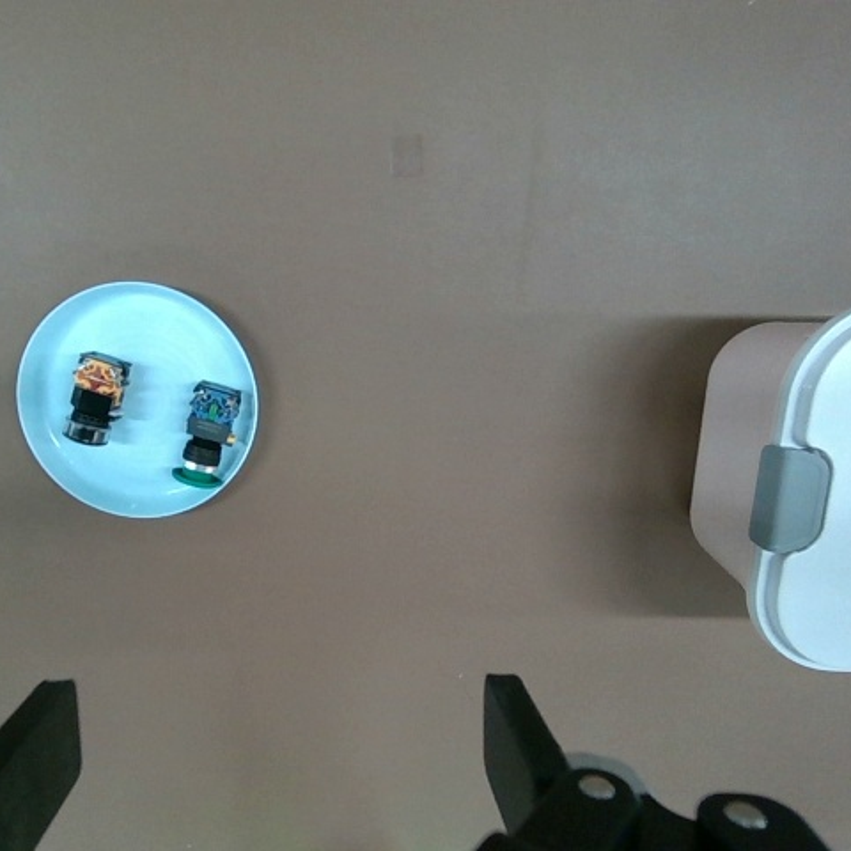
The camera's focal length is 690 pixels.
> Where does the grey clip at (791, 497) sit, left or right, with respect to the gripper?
Relative to my fingers, the grey clip at (791, 497) is on my right.
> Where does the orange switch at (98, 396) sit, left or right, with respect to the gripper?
Relative to my fingers, the orange switch at (98, 396) is on my left.
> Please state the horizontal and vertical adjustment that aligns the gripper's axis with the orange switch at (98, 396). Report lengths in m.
The alignment correction needed for the orange switch at (98, 396) in the gripper frame is 0.164 m left and 0.059 m up.
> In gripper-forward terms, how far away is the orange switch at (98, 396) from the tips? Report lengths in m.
The along-axis distance from the fingertips to the orange switch at (98, 396) works out to 0.357 m.
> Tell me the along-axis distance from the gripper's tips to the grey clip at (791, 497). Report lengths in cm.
Projected onto the approach axis, the distance from the fingertips to the grey clip at (791, 497) comes to 24.5 cm.
